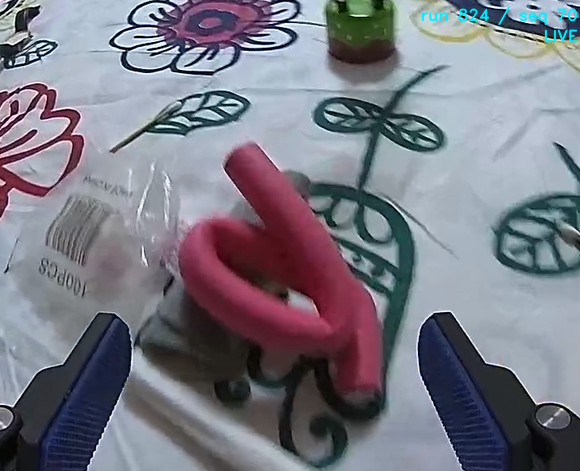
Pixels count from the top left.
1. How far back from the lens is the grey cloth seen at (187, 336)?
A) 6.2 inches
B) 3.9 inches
A
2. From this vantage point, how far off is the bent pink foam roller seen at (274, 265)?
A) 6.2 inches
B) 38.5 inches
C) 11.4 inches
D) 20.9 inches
A
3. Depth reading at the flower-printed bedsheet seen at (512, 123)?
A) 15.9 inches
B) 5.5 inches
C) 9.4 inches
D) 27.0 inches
C
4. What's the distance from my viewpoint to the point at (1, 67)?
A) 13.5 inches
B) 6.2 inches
A
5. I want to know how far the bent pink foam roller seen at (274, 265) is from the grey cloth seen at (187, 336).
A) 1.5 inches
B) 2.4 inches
A
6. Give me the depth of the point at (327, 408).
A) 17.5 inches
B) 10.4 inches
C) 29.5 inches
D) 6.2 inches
D
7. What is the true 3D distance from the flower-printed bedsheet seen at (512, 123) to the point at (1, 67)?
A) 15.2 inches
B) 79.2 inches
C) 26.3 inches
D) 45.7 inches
A
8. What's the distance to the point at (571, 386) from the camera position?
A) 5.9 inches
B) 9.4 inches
A
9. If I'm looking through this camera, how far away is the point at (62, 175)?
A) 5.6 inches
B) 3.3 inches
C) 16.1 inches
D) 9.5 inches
D
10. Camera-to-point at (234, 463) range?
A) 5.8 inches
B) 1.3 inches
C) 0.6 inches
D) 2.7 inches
A
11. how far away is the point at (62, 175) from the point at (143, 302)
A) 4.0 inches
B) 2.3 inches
A
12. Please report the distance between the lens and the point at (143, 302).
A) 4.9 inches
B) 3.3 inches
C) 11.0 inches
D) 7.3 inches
D
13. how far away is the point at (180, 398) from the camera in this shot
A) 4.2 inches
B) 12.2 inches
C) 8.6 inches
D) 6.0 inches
D
